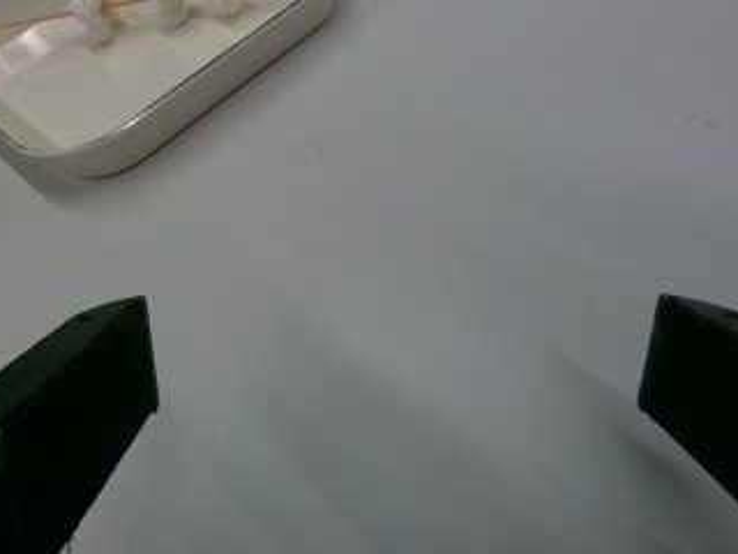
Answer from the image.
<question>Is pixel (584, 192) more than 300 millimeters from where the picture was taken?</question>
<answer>no</answer>
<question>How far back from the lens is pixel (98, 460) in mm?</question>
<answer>71 millimeters</answer>
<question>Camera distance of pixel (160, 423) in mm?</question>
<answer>118 millimeters</answer>
